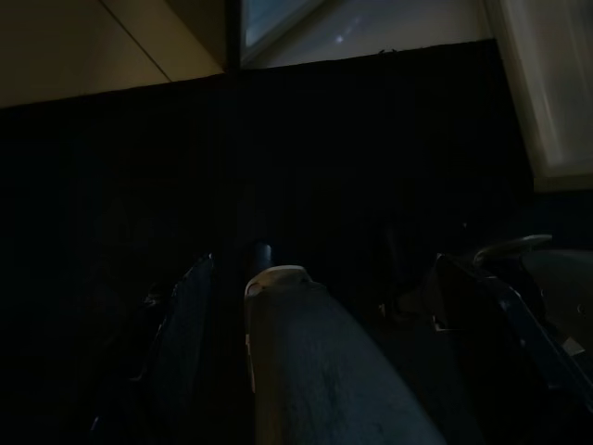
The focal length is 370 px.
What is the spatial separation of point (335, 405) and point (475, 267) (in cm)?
6.5

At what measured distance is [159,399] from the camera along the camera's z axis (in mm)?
70

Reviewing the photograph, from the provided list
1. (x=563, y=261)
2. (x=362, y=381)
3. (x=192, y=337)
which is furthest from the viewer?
(x=563, y=261)

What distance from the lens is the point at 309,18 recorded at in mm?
642

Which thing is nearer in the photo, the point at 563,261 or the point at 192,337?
the point at 192,337

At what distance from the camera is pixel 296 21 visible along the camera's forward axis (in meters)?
0.634

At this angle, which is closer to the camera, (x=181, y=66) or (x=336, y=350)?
(x=336, y=350)

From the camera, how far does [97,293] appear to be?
60.5 cm

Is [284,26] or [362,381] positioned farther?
[284,26]

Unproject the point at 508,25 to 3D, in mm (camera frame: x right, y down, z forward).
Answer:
(370, -341, 635)

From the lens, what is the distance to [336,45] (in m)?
0.654

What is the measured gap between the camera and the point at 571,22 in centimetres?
63.9

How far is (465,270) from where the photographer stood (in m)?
0.093

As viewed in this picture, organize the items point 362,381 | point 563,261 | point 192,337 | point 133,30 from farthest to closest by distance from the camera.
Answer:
point 133,30 > point 563,261 > point 362,381 > point 192,337

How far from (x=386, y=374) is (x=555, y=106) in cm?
71.9

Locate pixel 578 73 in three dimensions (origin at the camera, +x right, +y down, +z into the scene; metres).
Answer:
(0.508, -0.265, 0.656)

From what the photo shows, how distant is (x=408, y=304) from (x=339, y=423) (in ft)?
1.692

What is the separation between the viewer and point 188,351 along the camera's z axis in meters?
0.088

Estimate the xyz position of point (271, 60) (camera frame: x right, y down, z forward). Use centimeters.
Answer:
(-4.0, -27.8, 63.6)

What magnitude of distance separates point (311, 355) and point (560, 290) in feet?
0.687

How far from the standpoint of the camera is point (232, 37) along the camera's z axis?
52.3cm

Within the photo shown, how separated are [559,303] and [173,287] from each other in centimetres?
27.5

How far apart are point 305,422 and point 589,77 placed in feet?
2.702
